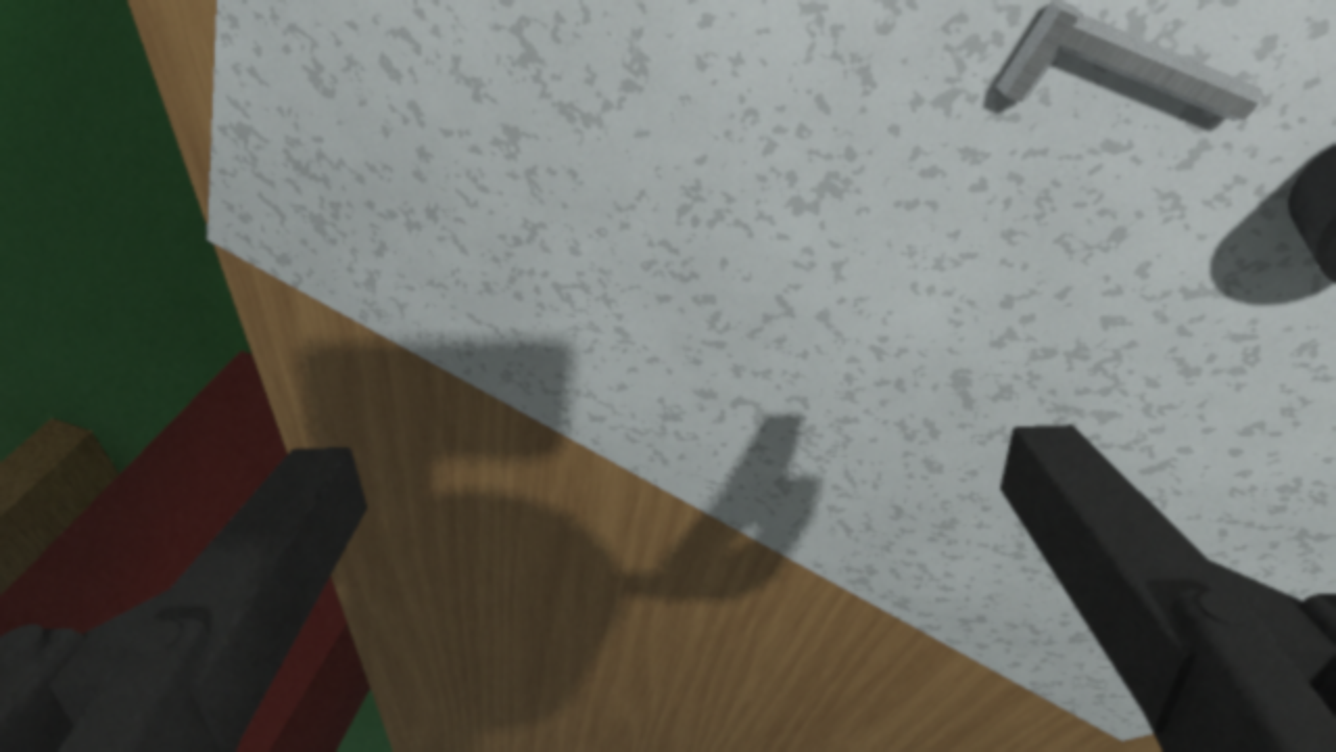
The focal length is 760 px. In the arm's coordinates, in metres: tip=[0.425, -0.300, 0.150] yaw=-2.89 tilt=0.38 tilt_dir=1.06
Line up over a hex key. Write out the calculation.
Hex key: pixel (1124, 61)
Spot straight below the gripper: (778, 162)
Offset right in the image ≈ 0.067 m
Offset up in the image ≈ 0.032 m
Image right, in the arm's axes = (cos(yaw), sin(yaw)) = (cos(-2.89), sin(-2.89)) = (-0.969, -0.249)
Image up, in the arm's axes = (-sin(yaw), cos(yaw)) = (0.249, -0.969)
Move = offset right * image right + offset up * image up = 0.067 * (-0.969, -0.249) + 0.032 * (0.249, -0.969) = (-0.057, -0.048) m
Target = tip + move = (0.425, -0.300) + (-0.057, -0.048) = (0.368, -0.348) m
Distance to move = sqrt((-0.057)^2 + (-0.048)^2) = 0.075 m
Already lined up (within 0.02 m)? 0.075 >= 0.02, so no
